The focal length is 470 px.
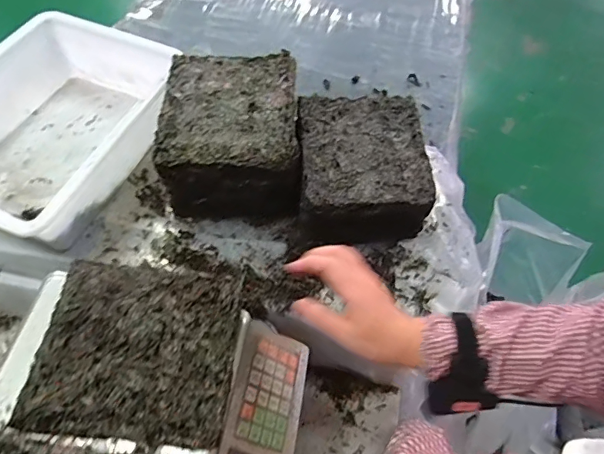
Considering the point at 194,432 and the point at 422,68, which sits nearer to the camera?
the point at 194,432

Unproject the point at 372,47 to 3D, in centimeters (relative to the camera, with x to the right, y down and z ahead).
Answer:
(15.7, -39.9, 104.9)

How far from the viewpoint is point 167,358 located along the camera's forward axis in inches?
18.36

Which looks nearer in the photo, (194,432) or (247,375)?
(194,432)

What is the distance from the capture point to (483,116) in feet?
6.202

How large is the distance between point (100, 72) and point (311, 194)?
1.530 feet

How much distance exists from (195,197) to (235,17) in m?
0.604

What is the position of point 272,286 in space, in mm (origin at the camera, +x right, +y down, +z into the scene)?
(-40, 80, 640)

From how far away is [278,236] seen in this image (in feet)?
2.271

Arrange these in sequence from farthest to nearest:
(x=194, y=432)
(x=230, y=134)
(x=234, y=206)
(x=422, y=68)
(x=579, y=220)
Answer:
1. (x=579, y=220)
2. (x=422, y=68)
3. (x=234, y=206)
4. (x=230, y=134)
5. (x=194, y=432)

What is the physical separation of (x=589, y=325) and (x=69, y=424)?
0.478m

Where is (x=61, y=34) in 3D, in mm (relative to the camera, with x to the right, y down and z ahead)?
(-396, -318, 777)

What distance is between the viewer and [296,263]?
1.573ft

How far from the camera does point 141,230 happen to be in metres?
0.682

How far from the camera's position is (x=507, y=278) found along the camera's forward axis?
122.7cm

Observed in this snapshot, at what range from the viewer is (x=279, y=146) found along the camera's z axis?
59.8cm

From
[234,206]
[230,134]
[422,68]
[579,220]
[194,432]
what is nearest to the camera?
[194,432]

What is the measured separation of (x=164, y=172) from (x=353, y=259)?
0.274 metres

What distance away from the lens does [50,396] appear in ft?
1.437

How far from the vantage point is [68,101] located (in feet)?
2.653

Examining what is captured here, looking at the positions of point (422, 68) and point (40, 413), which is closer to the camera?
point (40, 413)

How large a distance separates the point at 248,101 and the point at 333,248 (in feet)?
0.865

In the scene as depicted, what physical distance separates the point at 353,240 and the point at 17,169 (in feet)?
1.735
